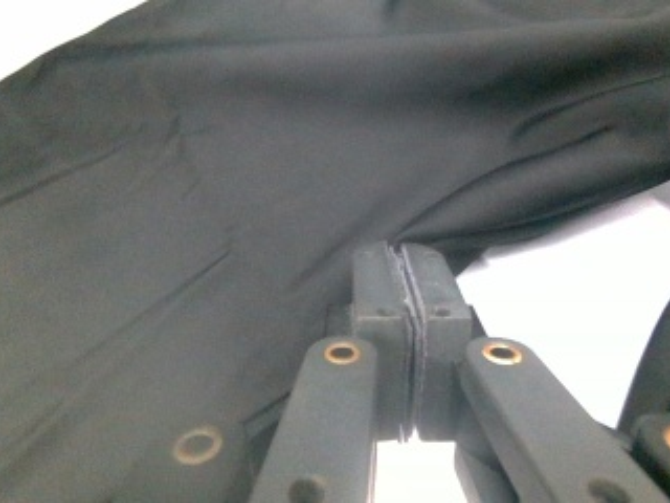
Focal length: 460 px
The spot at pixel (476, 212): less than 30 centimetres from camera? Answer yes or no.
Yes.
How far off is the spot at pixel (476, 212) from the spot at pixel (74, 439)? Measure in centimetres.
About 10.3 centimetres.
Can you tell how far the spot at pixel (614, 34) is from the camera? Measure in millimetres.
About 118 millimetres.
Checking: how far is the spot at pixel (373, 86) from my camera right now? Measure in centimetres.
About 14.7 centimetres.
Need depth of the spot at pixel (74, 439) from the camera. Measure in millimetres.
About 98 millimetres.
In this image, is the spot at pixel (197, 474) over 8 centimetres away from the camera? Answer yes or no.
No.
